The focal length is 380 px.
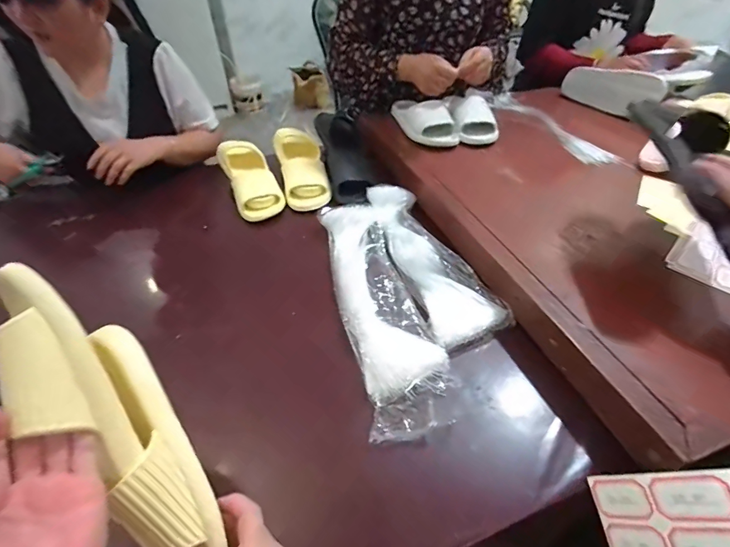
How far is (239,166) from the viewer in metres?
0.912

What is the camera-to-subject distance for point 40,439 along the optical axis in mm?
288

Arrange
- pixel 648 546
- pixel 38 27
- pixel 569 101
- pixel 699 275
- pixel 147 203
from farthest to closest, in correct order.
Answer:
1. pixel 569 101
2. pixel 147 203
3. pixel 38 27
4. pixel 699 275
5. pixel 648 546

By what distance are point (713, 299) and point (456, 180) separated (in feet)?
1.570

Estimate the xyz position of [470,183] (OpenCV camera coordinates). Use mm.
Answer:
(230, -196, 829)

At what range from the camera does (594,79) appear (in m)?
1.040

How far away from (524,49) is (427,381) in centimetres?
135.0

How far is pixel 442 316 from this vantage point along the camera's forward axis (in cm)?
61.5

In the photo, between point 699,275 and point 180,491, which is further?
point 699,275

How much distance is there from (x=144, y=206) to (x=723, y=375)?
1129 mm

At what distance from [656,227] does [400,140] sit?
60.4 cm

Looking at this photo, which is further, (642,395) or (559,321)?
(559,321)

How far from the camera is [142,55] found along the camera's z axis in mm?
896

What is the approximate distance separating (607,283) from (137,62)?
1088 millimetres

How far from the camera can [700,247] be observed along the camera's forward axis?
646 mm

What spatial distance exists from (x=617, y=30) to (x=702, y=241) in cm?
93.4

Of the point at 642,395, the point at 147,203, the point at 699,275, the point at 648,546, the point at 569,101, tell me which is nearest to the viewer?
the point at 648,546

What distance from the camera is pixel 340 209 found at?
0.786 m

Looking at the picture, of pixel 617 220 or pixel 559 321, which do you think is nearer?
pixel 559 321

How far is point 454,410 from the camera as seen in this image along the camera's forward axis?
1.715 ft

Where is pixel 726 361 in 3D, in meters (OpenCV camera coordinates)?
(0.458, 0.111, 0.483)

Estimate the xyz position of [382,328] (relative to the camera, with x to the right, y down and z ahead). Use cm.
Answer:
(2.7, 8.5, 58.2)

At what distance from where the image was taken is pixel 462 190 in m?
0.809
